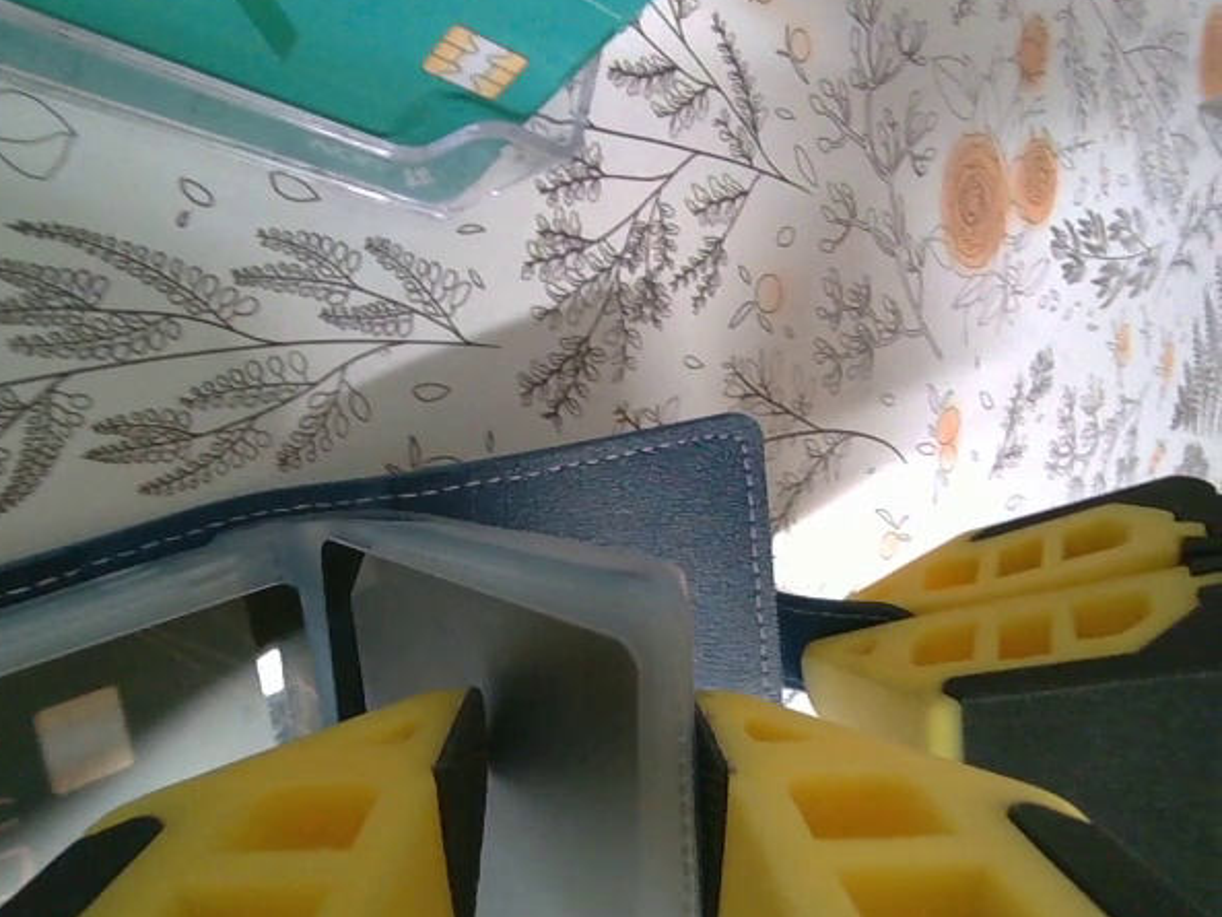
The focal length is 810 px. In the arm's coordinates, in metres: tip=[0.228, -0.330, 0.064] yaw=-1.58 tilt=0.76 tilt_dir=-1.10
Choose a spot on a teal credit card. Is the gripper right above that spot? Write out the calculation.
Teal credit card: pixel (404, 40)
Where the gripper would land: (392, 616)
Gap right in the image ≈ -0.009 m
Gap up in the image ≈ 0.080 m
Image right, in the arm's axes = (cos(yaw), sin(yaw)) = (cos(-1.58), sin(-1.58)) = (-0.009, -1.000)
Image up, in the arm's axes = (-sin(yaw), cos(yaw)) = (1.000, -0.009)
Move = gap right · image right + gap up · image up = -0.009 · (-0.009, -1.000) + 0.080 · (1.000, -0.009) = (0.080, 0.008) m
New position = tip + move = (0.228, -0.330) + (0.080, 0.008) = (0.308, -0.322) m
Distance to move = √(0.080² + 0.008²) = 0.080 m
Lined up (within 0.02 m)? 0.080 ≥ 0.02, so no
